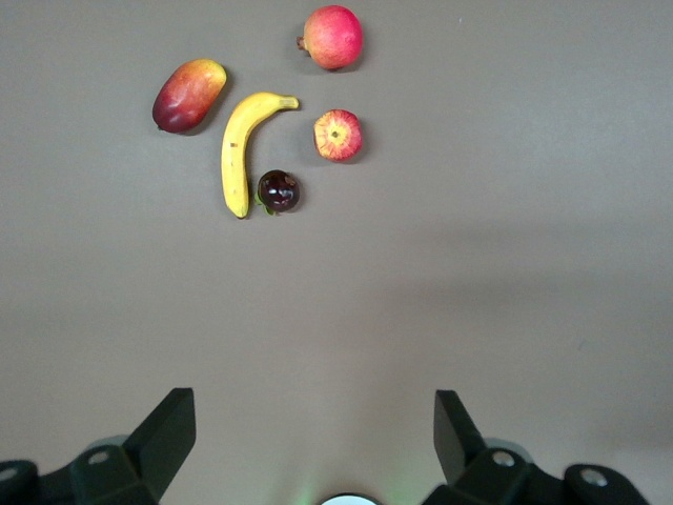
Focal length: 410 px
**What does the apple measure across? No need to be exact. Spell it out.**
Sixty-five millimetres

**In this picture, how far from the camera is the yellow banana? No need to be exact. Spell it out.**
Five hundred eighty-two millimetres

